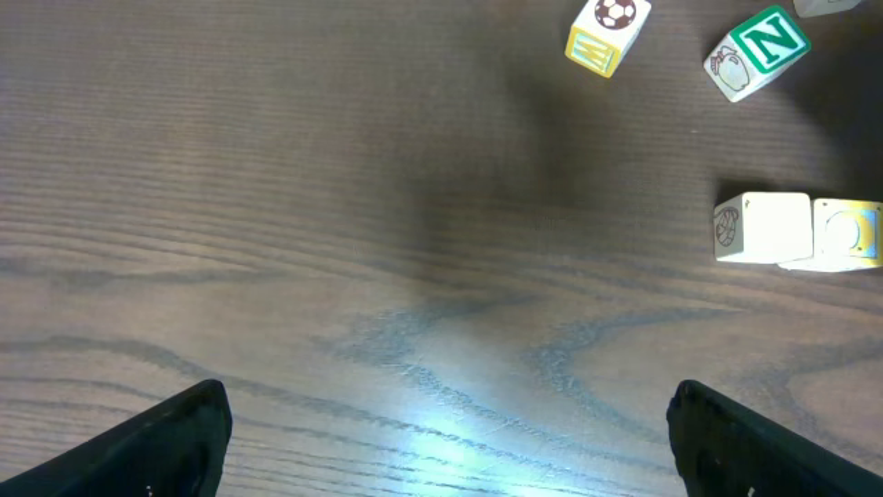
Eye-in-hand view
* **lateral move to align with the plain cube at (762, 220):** 0.15 metres right.
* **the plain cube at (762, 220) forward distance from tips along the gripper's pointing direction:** 0.12 metres.
